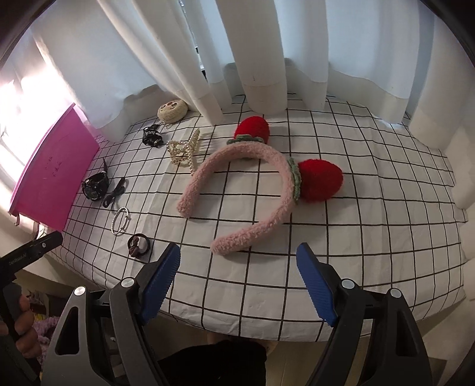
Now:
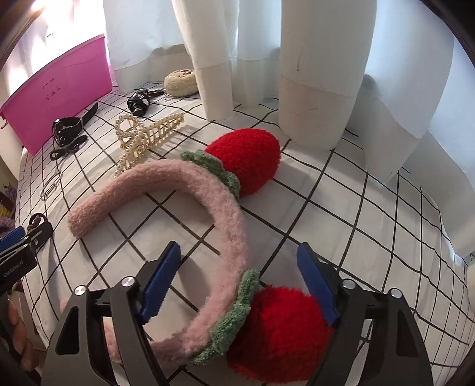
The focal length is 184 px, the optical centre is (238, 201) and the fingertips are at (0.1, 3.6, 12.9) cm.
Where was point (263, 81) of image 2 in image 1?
[228, 90]
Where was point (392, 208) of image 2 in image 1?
[332, 120]
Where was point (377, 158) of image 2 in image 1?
[311, 101]
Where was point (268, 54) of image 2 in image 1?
[222, 71]
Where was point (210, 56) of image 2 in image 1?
[202, 89]
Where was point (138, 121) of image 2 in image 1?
[175, 143]
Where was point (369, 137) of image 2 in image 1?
[301, 92]
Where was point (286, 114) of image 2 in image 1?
[255, 103]
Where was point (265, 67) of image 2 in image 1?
[226, 80]
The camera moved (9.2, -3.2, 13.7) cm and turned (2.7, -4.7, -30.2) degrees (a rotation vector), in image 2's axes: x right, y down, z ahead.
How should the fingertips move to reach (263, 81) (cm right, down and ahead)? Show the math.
Same point in image 1: (228, 90)
Lens distortion: too large to triangulate
Depth ≈ 20.9 cm
Right of the camera ≈ 3.4 cm
Down from the camera ≈ -16.3 cm
From the fingertips = (right, down, depth) - fingertips = (3.4, -16.3, 20.9) - (0.1, 3.6, 12.9) = (3.3, -19.9, 8.0) cm
If I closed now, would that point be between the fingertips? no
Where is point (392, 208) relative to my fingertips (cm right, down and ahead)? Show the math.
Same point in image 1: (332, 120)
Lens distortion: too large to triangulate
Depth ≈ 13.9 cm
Right of the camera ≈ 15.9 cm
Down from the camera ≈ 0.7 cm
From the fingertips = (right, down, depth) - fingertips = (15.9, 0.7, 13.9) - (0.1, 3.6, 12.9) = (15.8, -2.9, 1.0) cm
If I closed now, would that point be between the fingertips? no
